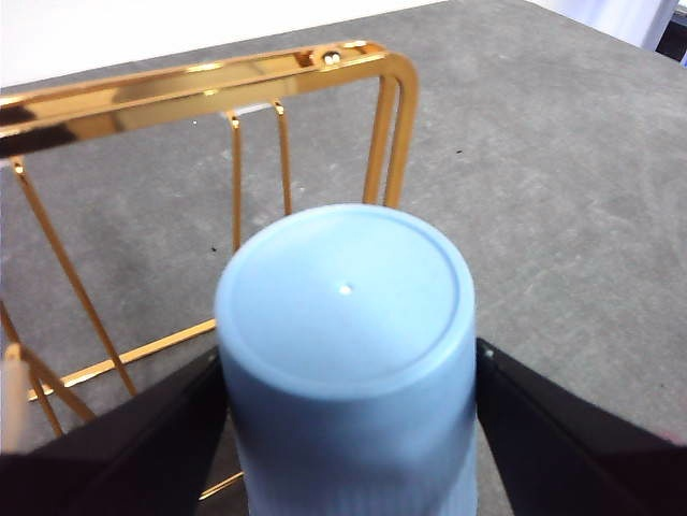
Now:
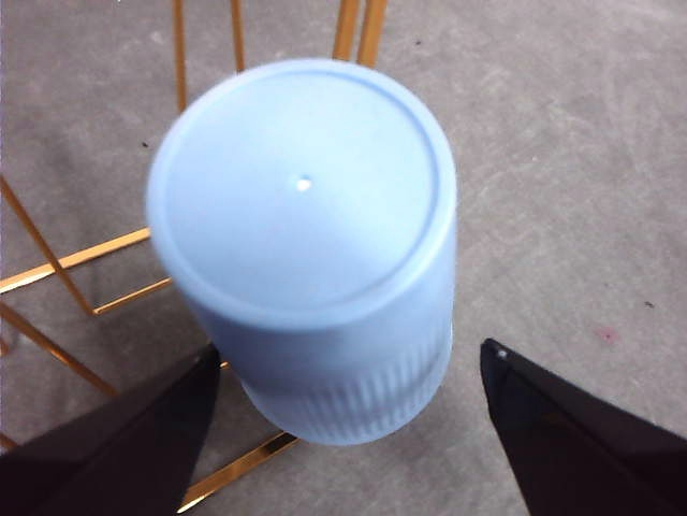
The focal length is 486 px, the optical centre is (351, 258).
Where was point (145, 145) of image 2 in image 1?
[214, 249]
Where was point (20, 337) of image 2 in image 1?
hidden
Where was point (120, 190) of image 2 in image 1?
[190, 291]
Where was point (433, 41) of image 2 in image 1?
[473, 149]
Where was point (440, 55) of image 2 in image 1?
[480, 162]
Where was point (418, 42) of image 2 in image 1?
[459, 151]
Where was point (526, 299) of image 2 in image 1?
hidden
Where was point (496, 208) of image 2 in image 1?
[542, 305]
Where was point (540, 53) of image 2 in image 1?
[576, 157]
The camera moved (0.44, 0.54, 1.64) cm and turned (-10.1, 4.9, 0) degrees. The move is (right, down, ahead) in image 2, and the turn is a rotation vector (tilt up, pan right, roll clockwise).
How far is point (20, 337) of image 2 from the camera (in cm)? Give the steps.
Same point in image 1: hidden, so can't triangulate
Depth ≈ 21.4 cm
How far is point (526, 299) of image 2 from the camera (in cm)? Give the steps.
Same point in image 1: hidden, so can't triangulate
Depth ≈ 26.2 cm
